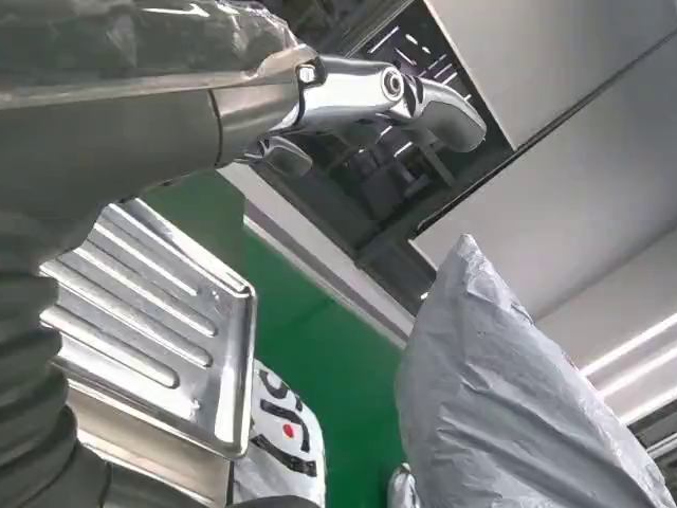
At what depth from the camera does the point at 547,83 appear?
2533 millimetres

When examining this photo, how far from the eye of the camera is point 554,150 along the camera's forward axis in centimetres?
272.0

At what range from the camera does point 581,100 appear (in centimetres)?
257.9

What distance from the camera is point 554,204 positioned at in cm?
288.3

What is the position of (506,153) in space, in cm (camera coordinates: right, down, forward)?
(103.8, -61.9, 273.9)

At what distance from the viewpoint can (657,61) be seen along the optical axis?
247.8 centimetres

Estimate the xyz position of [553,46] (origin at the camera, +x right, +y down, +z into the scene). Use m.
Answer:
(1.202, -1.161, 2.443)

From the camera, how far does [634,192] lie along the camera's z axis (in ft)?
9.32

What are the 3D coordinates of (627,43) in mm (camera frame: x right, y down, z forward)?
(1630, -1185, 2434)

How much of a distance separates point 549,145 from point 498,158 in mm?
317

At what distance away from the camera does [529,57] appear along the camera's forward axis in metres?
2.47

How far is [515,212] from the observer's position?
2.91 metres

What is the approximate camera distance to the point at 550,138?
2684 millimetres
